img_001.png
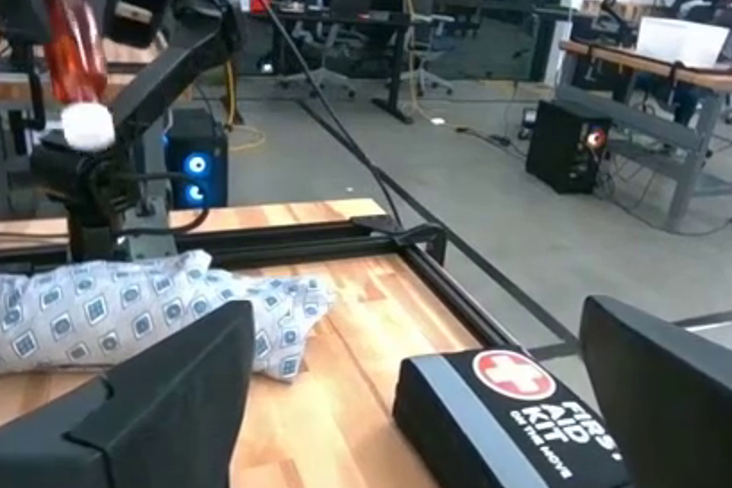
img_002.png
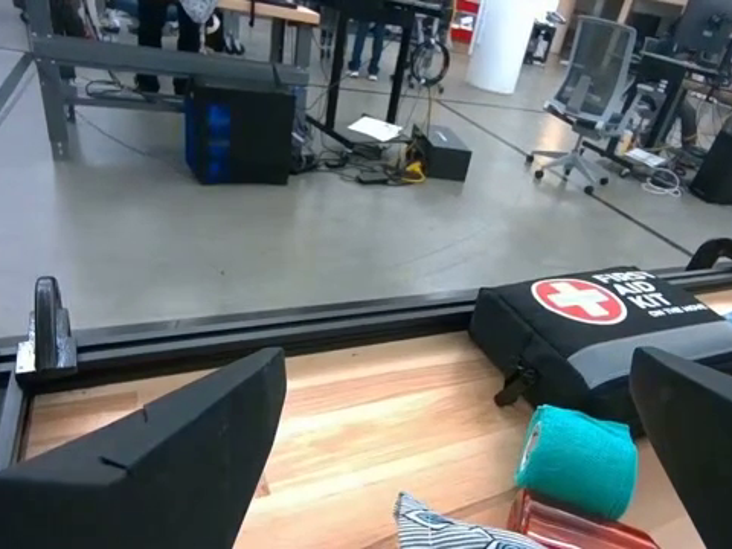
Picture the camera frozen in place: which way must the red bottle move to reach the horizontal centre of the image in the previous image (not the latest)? right
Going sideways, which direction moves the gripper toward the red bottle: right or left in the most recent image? right
